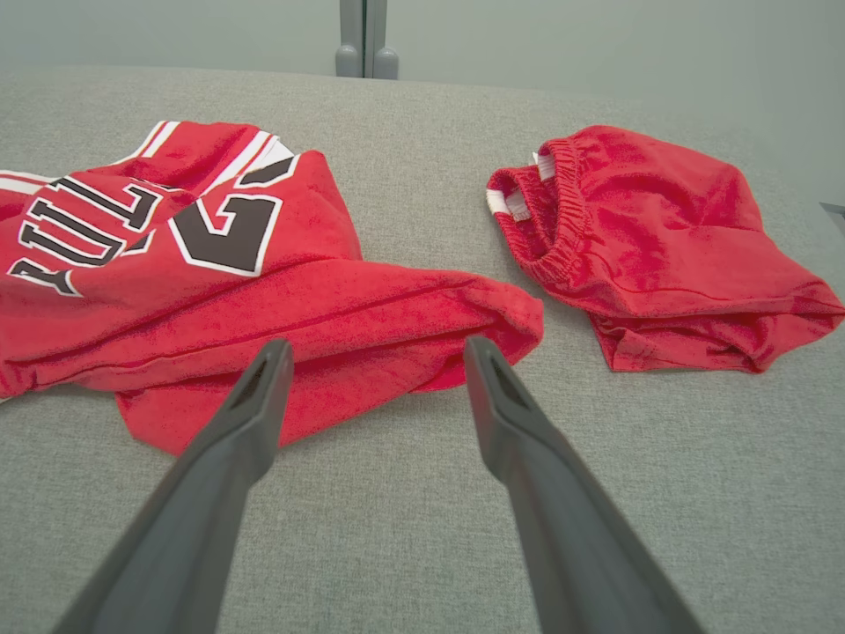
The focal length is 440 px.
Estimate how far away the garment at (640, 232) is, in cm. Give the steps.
Actual size ≈ 18.2 cm
Endpoints: (567, 137), (749, 372)
Size in the image = √((749 − 567)² + (372 − 137)²) = 297 px
Distance = focal length × actual size ÷ size in the image = 440 × 18.2 ÷ 297 = 27.0 cm
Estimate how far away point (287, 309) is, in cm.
19.4
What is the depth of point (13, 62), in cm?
79.2
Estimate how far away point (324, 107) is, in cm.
39.2
